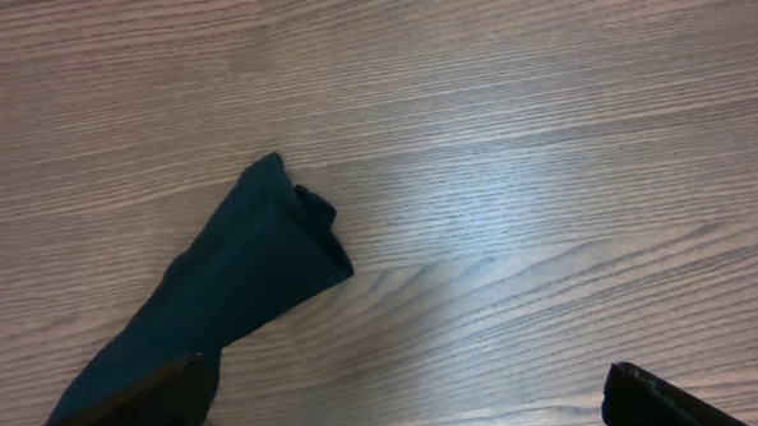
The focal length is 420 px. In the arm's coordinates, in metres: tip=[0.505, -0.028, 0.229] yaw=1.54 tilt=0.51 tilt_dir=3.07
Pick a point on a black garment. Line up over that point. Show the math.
Black garment: at (264, 259)
Where the gripper would land: (400, 288)
Error right in the image ~ -0.092 m
Error up in the image ~ 0.022 m
Image right, in the arm's axes = (cos(yaw), sin(yaw)) = (cos(1.54), sin(1.54)) = (0.031, 1.000)
Image up, in the arm's axes = (-sin(yaw), cos(yaw)) = (-1.000, 0.031)
Move = error right * image right + error up * image up = -0.092 * (0.031, 1.000) + 0.022 * (-1.000, 0.031) = (-0.025, -0.091) m
New position = tip + move = (0.505, -0.028) + (-0.025, -0.091) = (0.480, -0.119) m
Length of the move = sqrt((-0.025)**2 + (-0.091)**2) = 0.094 m
Lined up already (within 0.02 m)? 0.094 >= 0.02, so no
